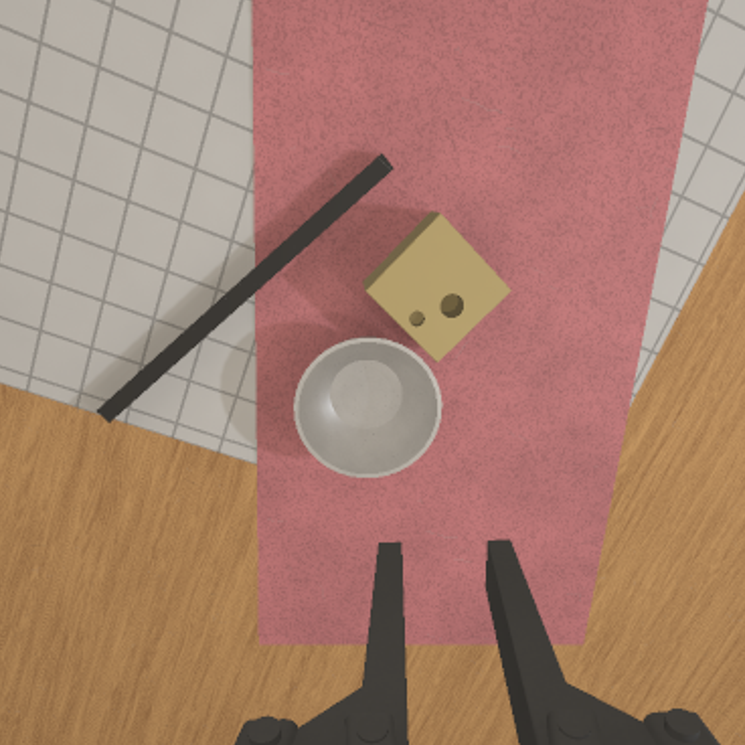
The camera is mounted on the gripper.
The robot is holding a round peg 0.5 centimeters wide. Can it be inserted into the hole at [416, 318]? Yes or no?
yes
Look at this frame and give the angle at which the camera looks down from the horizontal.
75 degrees
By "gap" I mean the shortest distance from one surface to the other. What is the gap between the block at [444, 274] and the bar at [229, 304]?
3.6 centimeters
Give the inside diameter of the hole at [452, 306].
1.5 centimeters
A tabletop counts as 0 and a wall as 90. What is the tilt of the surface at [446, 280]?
0 degrees
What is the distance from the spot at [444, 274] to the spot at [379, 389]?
10.1 centimeters
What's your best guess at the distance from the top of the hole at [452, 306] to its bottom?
2.1 centimeters
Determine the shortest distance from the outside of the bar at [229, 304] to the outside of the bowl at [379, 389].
5.8 centimeters
